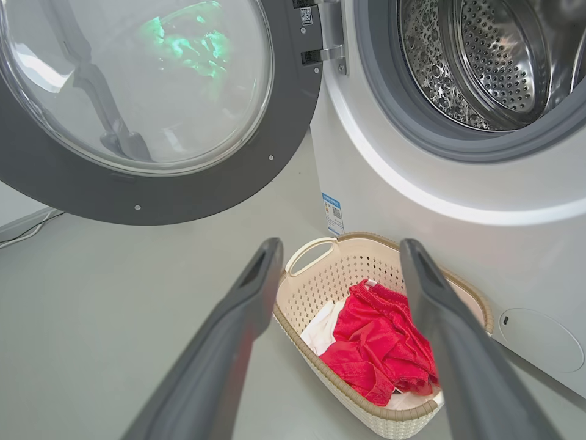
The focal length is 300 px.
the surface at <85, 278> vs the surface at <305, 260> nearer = surface at <305, 260>
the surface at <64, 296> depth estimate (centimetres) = 79.9
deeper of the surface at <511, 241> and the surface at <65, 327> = surface at <65, 327>
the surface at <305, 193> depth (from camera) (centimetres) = 97.0
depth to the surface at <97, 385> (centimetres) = 57.1
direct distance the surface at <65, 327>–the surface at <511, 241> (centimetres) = 87.9
